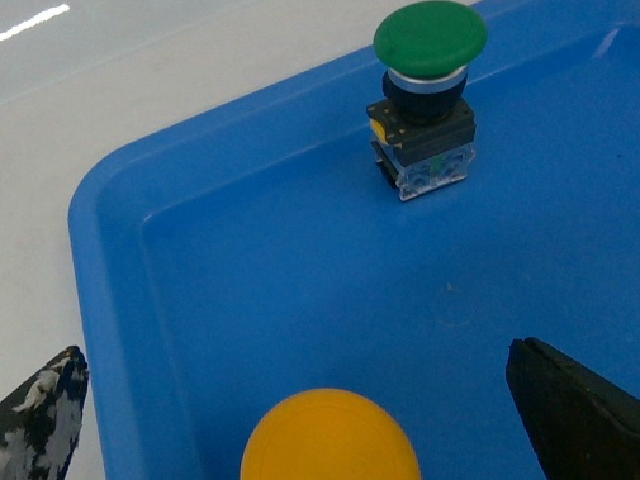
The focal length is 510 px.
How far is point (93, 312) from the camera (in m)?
0.200
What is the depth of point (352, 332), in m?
0.206
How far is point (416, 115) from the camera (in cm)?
19.9
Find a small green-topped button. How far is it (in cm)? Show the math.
Pixel: (426, 38)
Edge pixels: (373, 44), (486, 33)
Size in pixels = sqrt((486 - 373)^2 + (44 - 33)^2) = 114 px
True size ≈ 3.9 cm
Distance from the camera = focal length * true size / size in pixels = 510 * 3.9 / 114 = 17.4 cm
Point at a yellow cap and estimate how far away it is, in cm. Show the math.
Pixel: (330, 467)
Edge pixels: (242, 463), (417, 463)
Size in pixels = 417 - 242 = 175 px
True size ≈ 3.7 cm
Distance from the camera = focal length * true size / size in pixels = 510 * 3.7 / 175 = 10.8 cm
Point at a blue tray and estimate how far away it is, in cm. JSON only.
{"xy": [254, 266], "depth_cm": 23.4}
